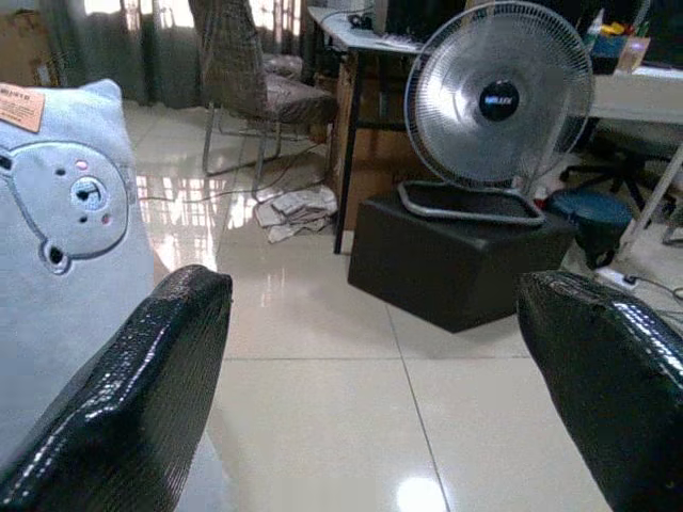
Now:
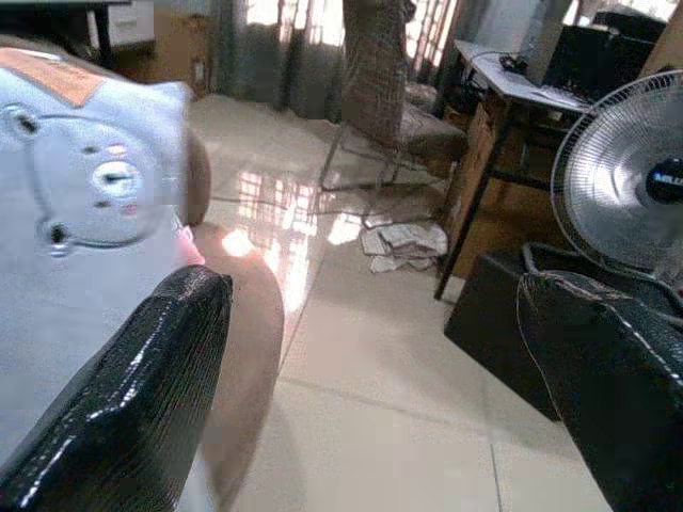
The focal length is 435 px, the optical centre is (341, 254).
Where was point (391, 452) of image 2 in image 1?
[315, 397]
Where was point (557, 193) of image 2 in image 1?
[413, 130]
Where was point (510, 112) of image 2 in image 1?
[359, 63]
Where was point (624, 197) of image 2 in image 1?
[467, 123]
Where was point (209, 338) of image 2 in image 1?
on the gripper
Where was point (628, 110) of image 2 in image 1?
[454, 44]
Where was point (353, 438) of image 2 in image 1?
[278, 394]
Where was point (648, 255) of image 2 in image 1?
[499, 170]
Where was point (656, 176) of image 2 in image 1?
[486, 99]
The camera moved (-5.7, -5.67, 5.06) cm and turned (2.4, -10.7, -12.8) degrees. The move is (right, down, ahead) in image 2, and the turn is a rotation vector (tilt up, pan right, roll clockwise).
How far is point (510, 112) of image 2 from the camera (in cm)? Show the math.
Same point in image 1: (359, 63)
Lens distortion: small
Without the rotation = (359, 63) rotated by (-2.4, 10.7, 12.8) degrees = (481, 96)
Disparity in x = 481 − 510 = -29 px
Pixels from centre = 481 − 341 = 140 px
Depth = (focal length × move right − pixels from centre × move ahead) / disparity = (435 × (-5.7) − 140 × 5.06) / (-29) = (-2479.5 − 708.4) / (-29) = -3187.9 / (-29) = 109.9 cm
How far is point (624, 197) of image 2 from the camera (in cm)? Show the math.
Same point in image 1: (467, 123)
Lens distortion: small
Without the rotation = (467, 123) rotated by (-2.4, 10.7, 12.8) degrees = (585, 175)
Disparity in x = 585 − 624 = -39 px
Pixels from centre = 585 − 341 = 244 px
Depth = (focal length × move right − pixels from centre × move ahead) / disparity = (435 × (-5.7) − 244 × 5.06) / (-39) = (-2479.5 − 1234.64) / (-39) = -3714.14 / (-39) = 95.2 cm
